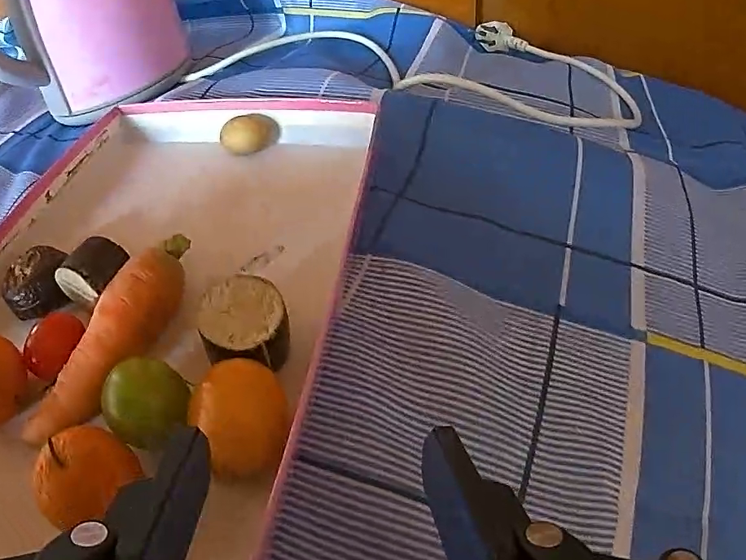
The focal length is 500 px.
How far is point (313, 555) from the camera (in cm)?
14.8
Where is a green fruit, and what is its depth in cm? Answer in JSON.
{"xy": [147, 397], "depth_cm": 16.0}
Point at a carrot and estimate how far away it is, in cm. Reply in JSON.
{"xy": [138, 305], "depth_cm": 19.3}
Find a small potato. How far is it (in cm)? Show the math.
Position in the image: (251, 132)
Endpoints: (221, 141), (278, 126)
Apparent span = sqrt((278 - 221)**2 + (141 - 126)**2) = 59 px
Physical span ~ 3.7 cm
Depth = focal length * physical span / apparent span = 500 * 3.7 / 59 = 31.4 cm
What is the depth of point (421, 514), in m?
0.154
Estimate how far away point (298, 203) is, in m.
0.264
